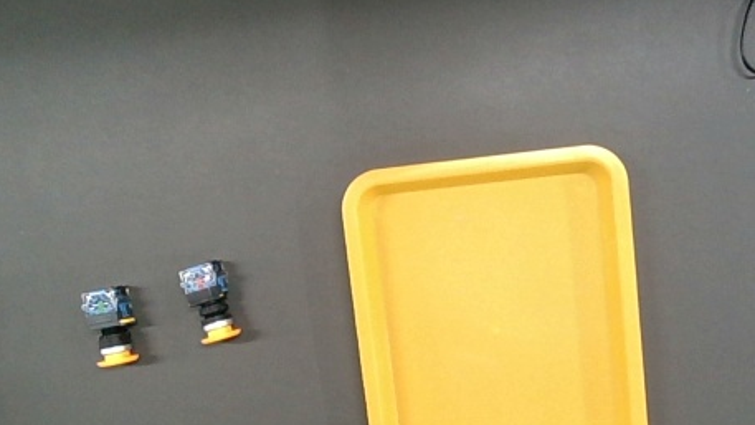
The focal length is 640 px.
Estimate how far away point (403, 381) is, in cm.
64.3
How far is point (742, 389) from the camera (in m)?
0.623
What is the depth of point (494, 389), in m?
0.638
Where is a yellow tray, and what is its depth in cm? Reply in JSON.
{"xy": [496, 278], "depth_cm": 62.7}
